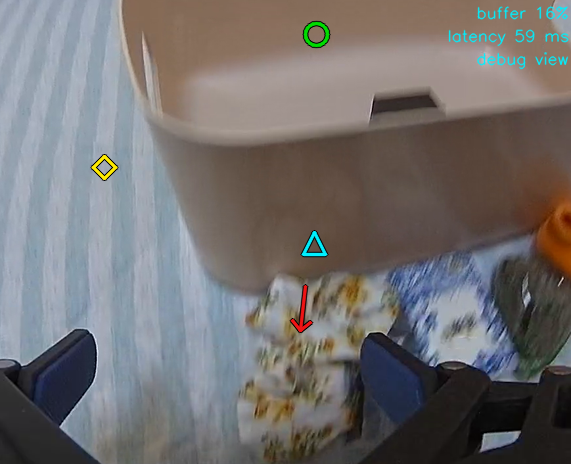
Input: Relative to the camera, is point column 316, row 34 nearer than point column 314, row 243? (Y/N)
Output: N
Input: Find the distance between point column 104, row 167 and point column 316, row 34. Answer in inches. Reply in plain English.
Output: About 7.0 in, straight-line.
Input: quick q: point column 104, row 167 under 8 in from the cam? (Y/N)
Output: N
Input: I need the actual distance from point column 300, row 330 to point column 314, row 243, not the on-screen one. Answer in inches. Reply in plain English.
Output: About 1.4 in.
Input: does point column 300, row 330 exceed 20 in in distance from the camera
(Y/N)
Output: N
